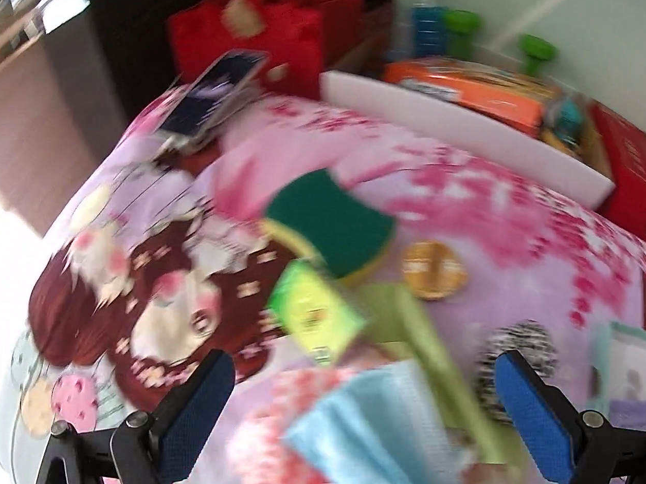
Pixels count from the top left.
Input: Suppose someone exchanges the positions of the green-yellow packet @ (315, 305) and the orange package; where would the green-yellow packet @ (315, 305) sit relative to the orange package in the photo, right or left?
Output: right
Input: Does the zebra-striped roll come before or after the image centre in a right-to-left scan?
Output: before
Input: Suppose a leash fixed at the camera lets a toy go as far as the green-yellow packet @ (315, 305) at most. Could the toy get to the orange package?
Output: no
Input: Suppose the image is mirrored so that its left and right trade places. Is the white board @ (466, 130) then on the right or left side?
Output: left
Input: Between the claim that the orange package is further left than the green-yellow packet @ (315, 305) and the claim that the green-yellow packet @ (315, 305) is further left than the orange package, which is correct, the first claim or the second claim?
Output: the second claim
